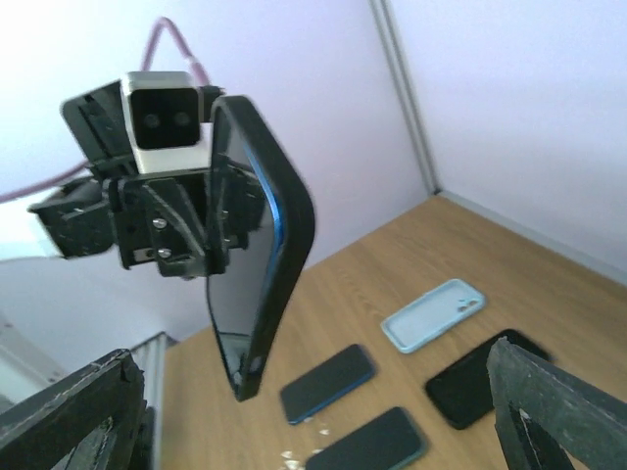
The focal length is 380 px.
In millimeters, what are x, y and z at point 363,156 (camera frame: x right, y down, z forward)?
(109, -180, 858)

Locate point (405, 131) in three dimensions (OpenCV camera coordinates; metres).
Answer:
(0.204, -0.237, 0.866)

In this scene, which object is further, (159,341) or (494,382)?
(159,341)

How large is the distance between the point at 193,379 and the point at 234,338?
59.5 cm

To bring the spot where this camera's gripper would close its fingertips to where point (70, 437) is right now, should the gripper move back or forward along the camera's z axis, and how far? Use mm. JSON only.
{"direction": "back", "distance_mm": 28}

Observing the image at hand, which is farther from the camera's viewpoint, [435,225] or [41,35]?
[435,225]

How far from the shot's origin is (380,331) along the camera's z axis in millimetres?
622

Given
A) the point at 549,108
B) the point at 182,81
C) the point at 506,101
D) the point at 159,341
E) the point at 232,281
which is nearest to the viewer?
the point at 232,281

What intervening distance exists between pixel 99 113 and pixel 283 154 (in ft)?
0.785

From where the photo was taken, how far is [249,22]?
0.688 m

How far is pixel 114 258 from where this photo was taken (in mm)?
783

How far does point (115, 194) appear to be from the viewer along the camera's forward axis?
24.9cm

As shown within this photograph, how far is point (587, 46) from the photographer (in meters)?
0.418

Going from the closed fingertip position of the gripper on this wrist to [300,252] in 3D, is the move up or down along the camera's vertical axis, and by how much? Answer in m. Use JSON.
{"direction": "up", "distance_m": 0.028}

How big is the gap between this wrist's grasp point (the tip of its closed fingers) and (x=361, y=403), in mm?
482

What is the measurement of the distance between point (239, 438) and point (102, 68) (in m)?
0.644

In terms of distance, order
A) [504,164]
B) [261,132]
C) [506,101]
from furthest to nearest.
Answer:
[504,164], [506,101], [261,132]

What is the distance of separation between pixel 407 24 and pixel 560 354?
0.605 metres

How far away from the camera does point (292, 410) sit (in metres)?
0.555

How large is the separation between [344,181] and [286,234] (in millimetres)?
767

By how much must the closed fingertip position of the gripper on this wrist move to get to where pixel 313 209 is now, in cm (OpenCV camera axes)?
(-0.1, -4.1, 2.1)

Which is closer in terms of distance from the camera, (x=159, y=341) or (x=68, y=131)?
(x=68, y=131)

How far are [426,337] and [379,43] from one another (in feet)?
1.906

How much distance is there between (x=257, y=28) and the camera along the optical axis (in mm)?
696

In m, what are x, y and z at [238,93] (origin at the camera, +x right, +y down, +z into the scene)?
(-0.146, -0.273, 0.730)

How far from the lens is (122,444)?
0.277 ft

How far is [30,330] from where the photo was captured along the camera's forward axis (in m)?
0.790
